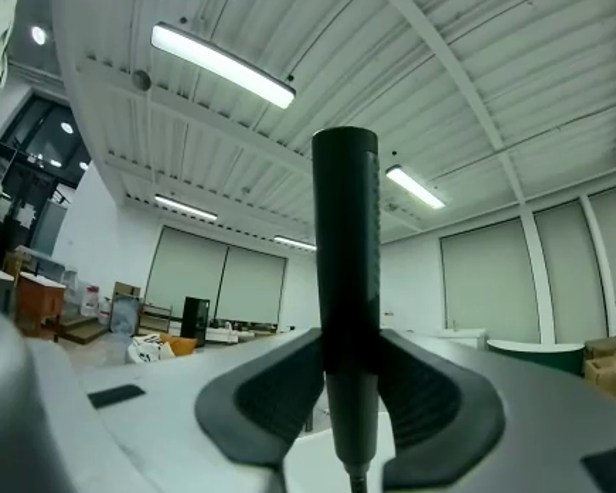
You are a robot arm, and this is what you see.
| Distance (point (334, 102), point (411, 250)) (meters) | 3.5 |
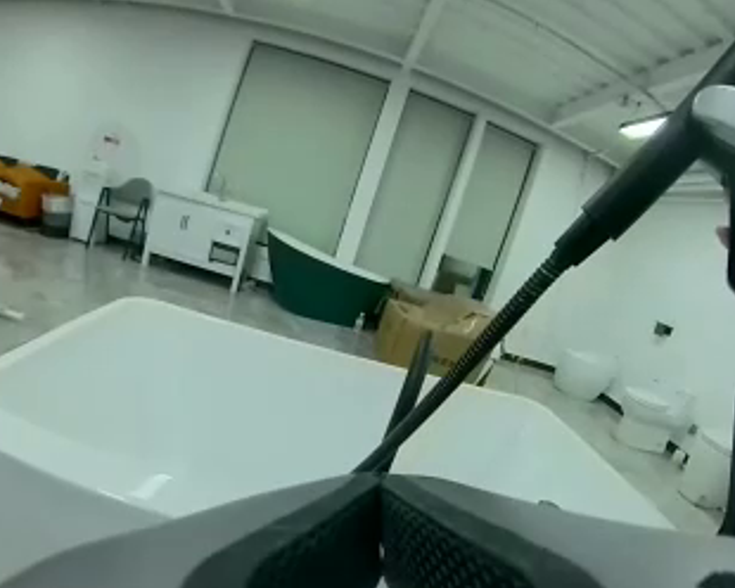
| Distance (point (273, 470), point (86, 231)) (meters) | 3.6 |
